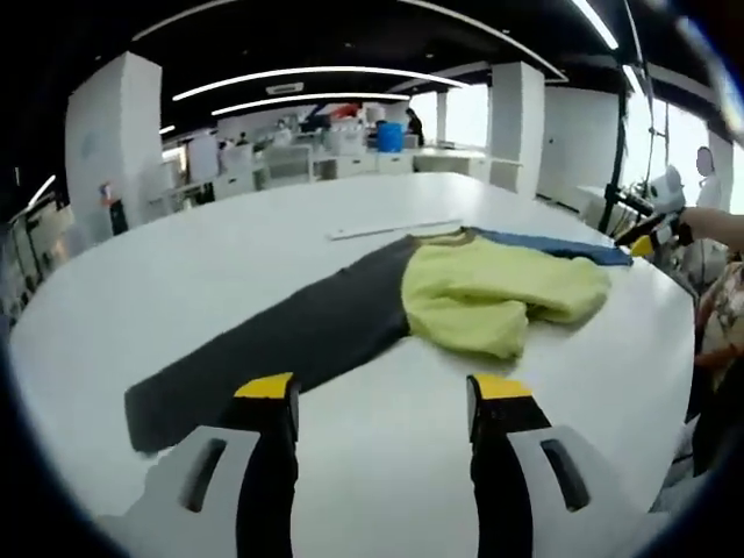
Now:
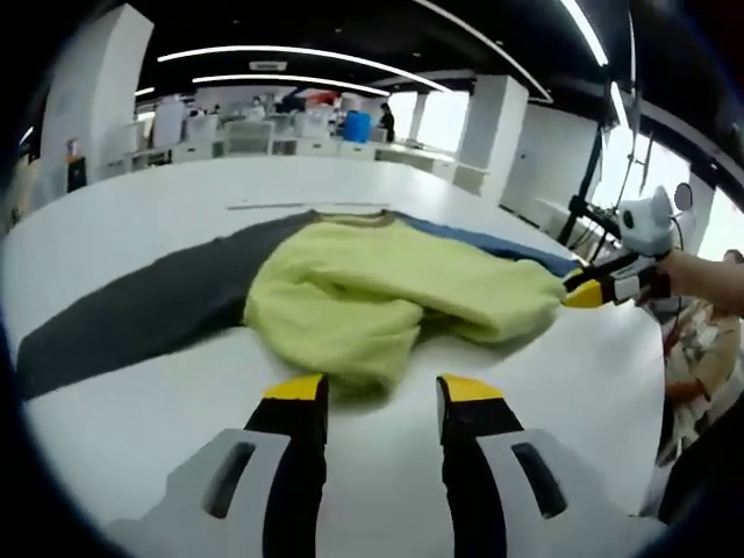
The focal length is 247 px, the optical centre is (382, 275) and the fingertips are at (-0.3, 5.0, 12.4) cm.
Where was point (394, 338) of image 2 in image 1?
[517, 326]
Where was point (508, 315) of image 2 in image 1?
[575, 303]
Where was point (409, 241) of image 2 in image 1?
[494, 254]
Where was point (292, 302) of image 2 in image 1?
[442, 313]
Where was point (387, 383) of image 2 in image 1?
[516, 359]
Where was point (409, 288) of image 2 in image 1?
[514, 291]
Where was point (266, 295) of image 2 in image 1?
[422, 310]
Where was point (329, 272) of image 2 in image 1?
[462, 287]
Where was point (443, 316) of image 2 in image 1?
[536, 308]
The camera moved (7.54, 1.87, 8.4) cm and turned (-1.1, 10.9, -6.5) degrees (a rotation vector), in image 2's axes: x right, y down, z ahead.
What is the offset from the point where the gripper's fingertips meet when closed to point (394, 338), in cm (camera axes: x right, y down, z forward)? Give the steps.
In image 1: (517, 326)
Lens distortion: too large to triangulate
Estimated depth ~ 13.9 cm
Right of the camera ~ 0.7 cm
Down from the camera ~ 3.7 cm
Offset = (right, down, depth) - fingertips = (0.7, 3.7, 13.9) - (-0.3, 5.0, 12.4) = (1.0, -1.3, 1.5) cm
Between the fingers? maybe
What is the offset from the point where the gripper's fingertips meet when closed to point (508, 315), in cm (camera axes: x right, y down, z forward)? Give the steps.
In image 1: (575, 303)
Lens distortion: too large to triangulate
Estimated depth ~ 17.2 cm
Right of the camera ~ 9.8 cm
Down from the camera ~ 3.1 cm
Offset = (right, down, depth) - fingertips = (9.8, 3.1, 17.2) - (-0.3, 5.0, 12.4) = (10.1, -1.9, 4.8) cm
Between the fingers? no
